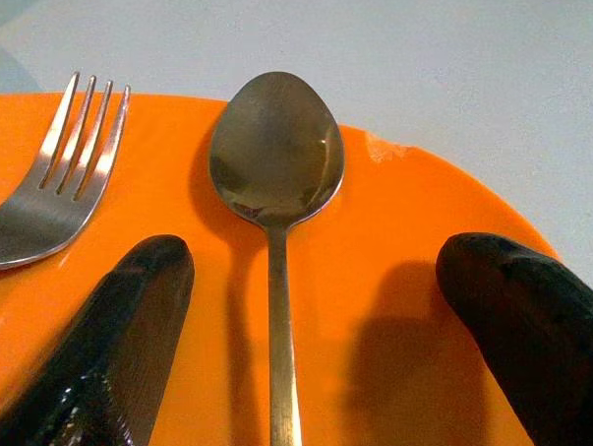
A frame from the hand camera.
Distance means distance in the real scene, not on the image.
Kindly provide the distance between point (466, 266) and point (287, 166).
5.5 centimetres

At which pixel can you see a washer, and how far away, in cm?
not in view

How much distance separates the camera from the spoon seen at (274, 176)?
11.4 centimetres

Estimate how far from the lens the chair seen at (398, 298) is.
not in frame

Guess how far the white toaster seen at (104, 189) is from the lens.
not in the image

